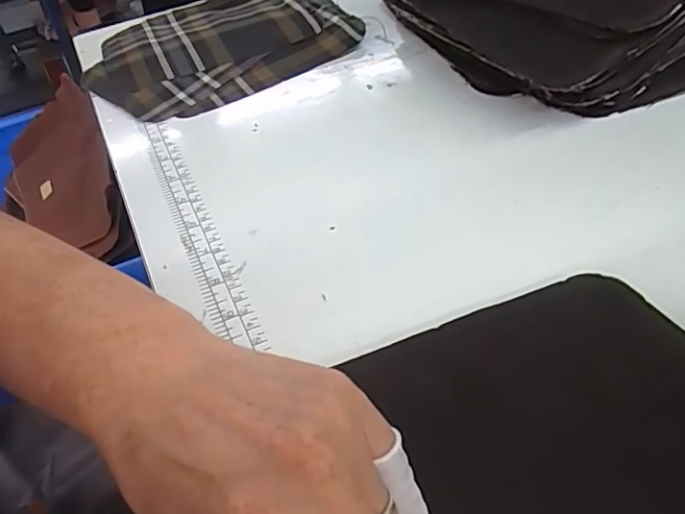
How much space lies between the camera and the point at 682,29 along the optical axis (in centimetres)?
36.6

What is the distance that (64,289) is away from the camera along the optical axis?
0.714 ft

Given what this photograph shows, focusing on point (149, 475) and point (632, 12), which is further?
point (632, 12)

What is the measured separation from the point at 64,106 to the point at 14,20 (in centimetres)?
208.8

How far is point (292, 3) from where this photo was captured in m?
0.52

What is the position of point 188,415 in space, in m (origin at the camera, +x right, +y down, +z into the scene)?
(-0.052, 0.052, 0.184)

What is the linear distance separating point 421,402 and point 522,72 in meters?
0.28

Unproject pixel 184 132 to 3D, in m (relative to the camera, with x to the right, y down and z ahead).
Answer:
(-0.123, -0.097, 0.414)

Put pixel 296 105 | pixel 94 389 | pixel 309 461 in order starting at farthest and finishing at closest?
pixel 296 105 > pixel 94 389 > pixel 309 461

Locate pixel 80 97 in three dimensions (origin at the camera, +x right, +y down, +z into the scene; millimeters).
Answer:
(-345, -209, 676)

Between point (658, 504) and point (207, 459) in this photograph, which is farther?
point (658, 504)

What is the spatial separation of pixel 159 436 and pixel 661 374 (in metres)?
0.22

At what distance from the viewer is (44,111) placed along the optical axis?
0.70 m

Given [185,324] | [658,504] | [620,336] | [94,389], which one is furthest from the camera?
[620,336]

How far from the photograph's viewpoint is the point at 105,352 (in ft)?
0.65

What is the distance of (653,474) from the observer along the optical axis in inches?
9.89

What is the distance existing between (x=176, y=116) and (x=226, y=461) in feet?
1.07

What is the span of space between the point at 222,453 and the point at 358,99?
320 mm

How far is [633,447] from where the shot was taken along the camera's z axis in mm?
256

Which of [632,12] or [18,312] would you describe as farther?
[632,12]

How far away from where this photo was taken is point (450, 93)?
17.02 inches

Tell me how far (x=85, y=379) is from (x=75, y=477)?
0.19m

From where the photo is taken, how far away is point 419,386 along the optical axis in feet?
0.90
